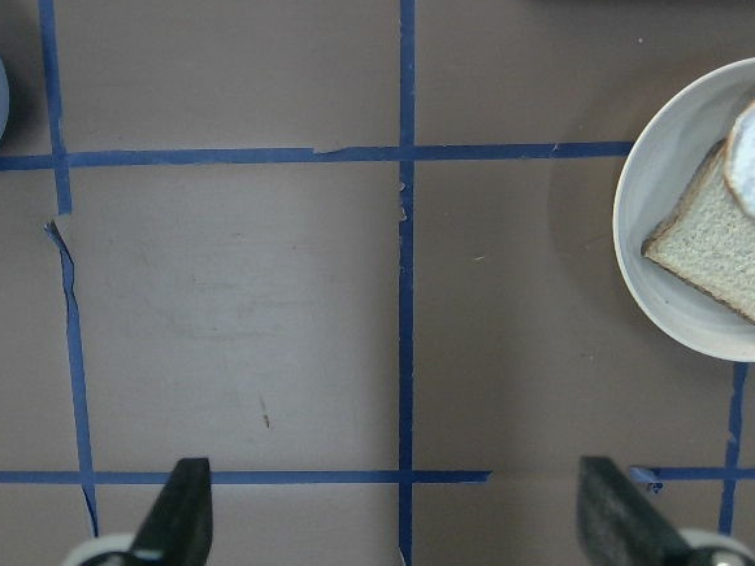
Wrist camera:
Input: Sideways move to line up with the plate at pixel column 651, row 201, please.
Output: Right 196 mm.
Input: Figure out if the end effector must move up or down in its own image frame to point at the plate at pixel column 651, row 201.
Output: Up.
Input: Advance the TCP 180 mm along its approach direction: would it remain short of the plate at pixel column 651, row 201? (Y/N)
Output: Y.
